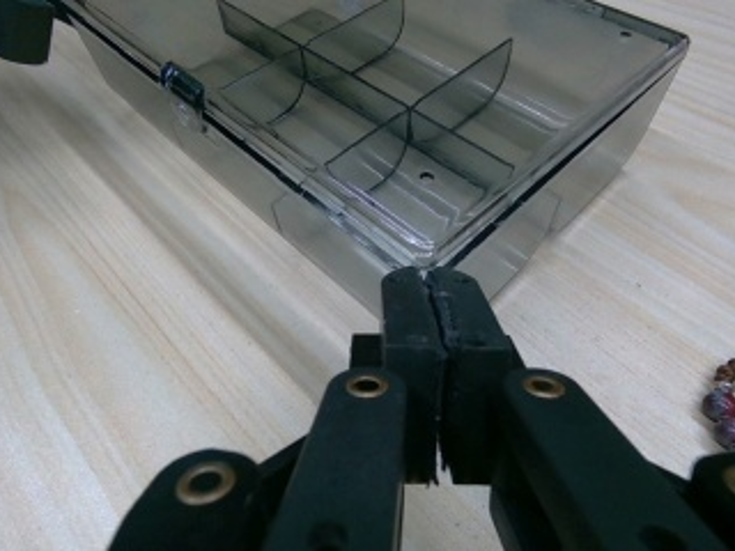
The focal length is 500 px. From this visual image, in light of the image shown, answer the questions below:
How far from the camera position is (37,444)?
0.464 feet

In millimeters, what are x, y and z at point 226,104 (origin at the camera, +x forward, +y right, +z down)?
(144, -40, -49)

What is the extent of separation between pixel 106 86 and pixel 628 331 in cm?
24.7

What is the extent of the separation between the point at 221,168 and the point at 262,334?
0.198 ft

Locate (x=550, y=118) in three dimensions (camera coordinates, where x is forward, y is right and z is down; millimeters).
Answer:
(201, 75, -64)

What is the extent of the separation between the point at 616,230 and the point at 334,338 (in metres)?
0.105

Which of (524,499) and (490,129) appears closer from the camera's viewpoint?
(524,499)

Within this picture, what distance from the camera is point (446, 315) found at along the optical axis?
3.20 inches

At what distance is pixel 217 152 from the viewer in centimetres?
16.5

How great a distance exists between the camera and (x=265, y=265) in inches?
6.79

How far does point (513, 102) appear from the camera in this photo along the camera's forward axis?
0.208 m

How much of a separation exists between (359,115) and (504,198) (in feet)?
0.328

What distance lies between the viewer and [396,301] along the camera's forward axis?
85 millimetres

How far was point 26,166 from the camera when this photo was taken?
209mm

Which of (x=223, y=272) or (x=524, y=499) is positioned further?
(x=223, y=272)

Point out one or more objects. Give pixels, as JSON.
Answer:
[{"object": "beaded cord", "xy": [731, 407]}, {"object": "box", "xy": [412, 104]}]

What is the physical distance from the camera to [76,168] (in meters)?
0.207

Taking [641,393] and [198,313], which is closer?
[641,393]
